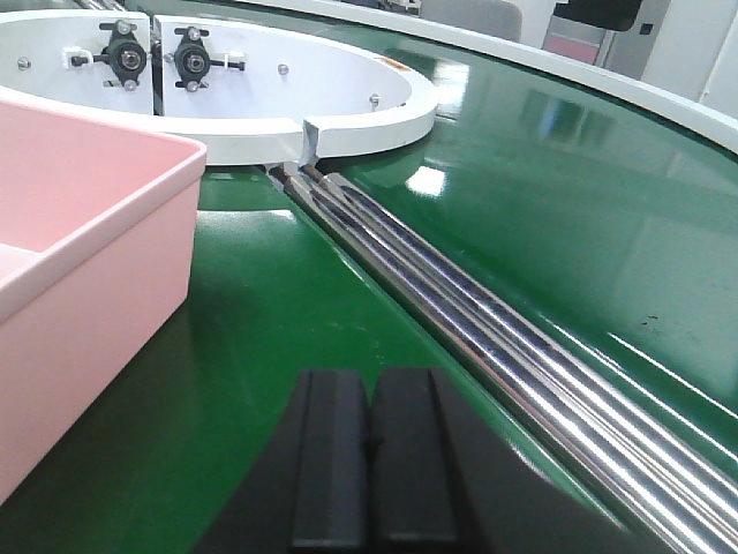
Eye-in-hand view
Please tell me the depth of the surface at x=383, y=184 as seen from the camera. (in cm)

Approx. 59.3 centimetres.

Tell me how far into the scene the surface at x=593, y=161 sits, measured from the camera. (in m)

Approx. 0.772 metres.

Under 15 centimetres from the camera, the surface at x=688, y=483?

Nope.

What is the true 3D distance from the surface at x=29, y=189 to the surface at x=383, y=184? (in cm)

Approx. 33.1 centimetres.

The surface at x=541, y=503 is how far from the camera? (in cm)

Approx. 7.2 centimetres.

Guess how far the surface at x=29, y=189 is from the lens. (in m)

Approx. 0.352 metres.

